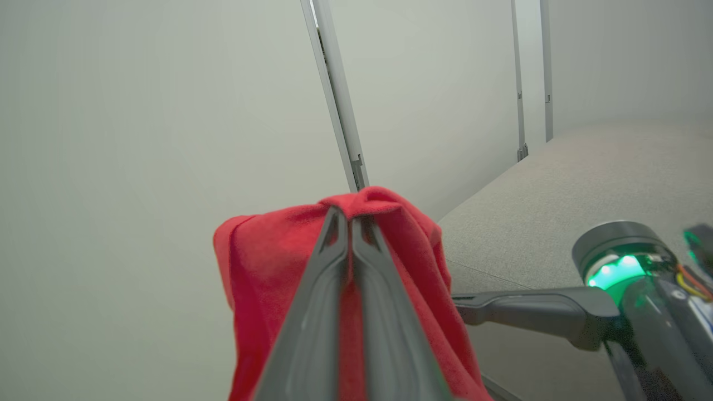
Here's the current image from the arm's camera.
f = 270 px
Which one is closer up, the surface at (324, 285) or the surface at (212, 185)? the surface at (324, 285)
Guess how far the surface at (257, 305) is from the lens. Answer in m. 0.113 m
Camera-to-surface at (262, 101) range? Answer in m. 0.604 m
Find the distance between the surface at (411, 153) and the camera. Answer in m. 0.925 m
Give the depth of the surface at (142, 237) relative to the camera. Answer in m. 0.493 m
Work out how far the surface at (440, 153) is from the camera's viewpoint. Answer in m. 1.024 m
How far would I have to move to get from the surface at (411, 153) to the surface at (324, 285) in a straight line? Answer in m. 0.890 m
